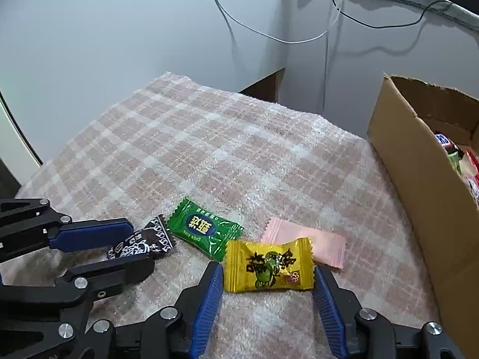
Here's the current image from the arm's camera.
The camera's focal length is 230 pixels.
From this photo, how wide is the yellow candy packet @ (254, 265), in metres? 0.024 m
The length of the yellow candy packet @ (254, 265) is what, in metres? 0.047 m
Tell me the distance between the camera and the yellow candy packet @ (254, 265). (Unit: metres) 0.119 m
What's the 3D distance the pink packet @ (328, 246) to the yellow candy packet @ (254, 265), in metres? 0.044 m
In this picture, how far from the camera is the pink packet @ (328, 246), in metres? 0.130 m
